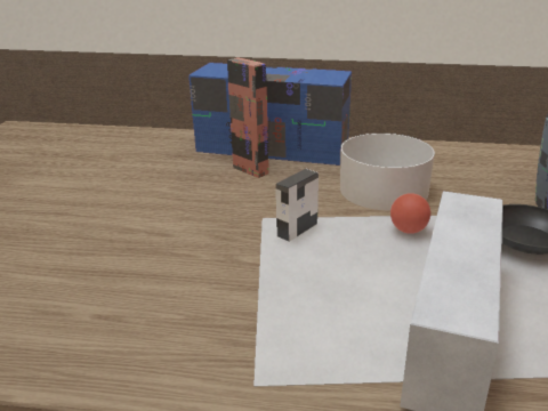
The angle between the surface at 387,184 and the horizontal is 89 deg.
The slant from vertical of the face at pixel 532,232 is 88 deg.
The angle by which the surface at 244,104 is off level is 90 deg.
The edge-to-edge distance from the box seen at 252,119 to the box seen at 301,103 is 0.026 m.
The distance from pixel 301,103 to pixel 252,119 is 0.080 m.
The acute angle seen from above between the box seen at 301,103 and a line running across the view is 16 deg.
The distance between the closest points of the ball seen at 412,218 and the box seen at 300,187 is 0.078 m.
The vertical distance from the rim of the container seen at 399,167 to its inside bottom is 0.053 m.
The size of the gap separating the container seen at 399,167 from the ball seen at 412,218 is 0.027 m.
